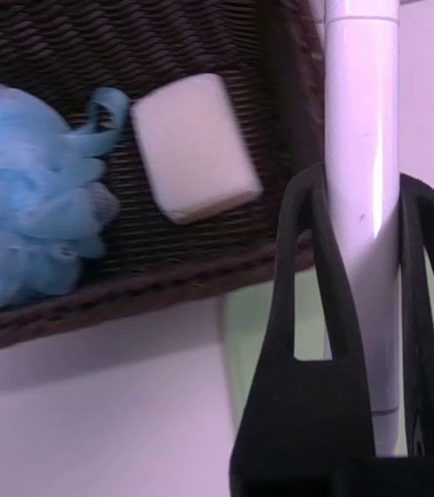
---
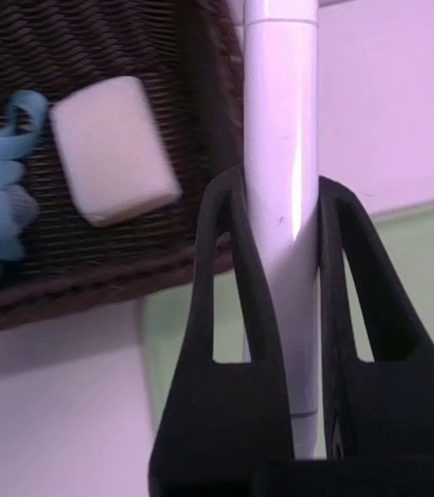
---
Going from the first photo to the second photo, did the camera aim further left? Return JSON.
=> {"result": "no"}
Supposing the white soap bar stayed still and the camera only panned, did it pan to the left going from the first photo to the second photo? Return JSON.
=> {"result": "no"}
